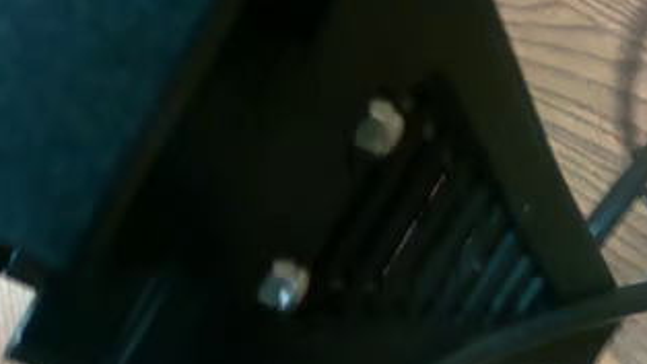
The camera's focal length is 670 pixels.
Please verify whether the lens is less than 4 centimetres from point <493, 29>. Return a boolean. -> False
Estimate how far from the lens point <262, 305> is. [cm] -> 7.8
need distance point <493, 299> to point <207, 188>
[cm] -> 4.9
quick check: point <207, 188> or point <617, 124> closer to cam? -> point <207, 188>
